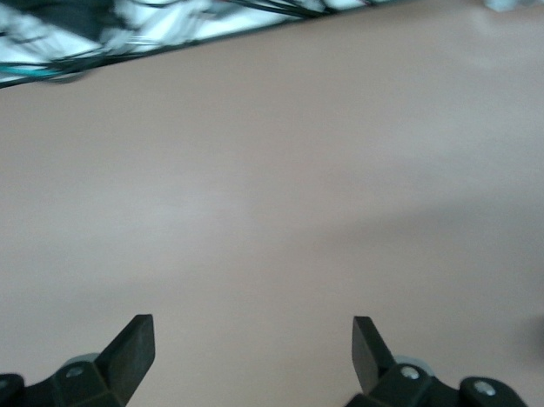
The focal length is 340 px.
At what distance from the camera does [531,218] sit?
466mm

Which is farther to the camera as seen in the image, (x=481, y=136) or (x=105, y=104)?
(x=105, y=104)

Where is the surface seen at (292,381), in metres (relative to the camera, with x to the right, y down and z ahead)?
(0.031, 0.264, 0.492)

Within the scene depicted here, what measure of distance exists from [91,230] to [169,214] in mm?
122

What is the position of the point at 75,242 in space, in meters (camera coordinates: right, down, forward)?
(-0.296, 0.058, 0.506)

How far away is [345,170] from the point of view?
18.90 inches

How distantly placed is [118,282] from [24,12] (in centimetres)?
42.0

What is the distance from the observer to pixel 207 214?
1.618 ft

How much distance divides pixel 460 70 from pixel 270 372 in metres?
0.512

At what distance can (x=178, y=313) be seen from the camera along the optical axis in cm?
49.9

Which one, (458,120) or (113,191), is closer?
(458,120)

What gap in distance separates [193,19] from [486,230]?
516mm

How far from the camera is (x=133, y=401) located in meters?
0.507

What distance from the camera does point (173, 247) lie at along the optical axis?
1.632 ft

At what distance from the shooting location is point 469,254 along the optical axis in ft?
1.550

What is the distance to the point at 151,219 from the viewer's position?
0.498m

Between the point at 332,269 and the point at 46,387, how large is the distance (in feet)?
1.360

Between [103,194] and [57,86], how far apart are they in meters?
0.174

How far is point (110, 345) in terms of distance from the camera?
0.123 metres

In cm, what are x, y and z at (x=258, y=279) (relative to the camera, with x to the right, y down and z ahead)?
(-1.9, 11.1, 49.1)

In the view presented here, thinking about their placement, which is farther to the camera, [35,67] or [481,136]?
[35,67]
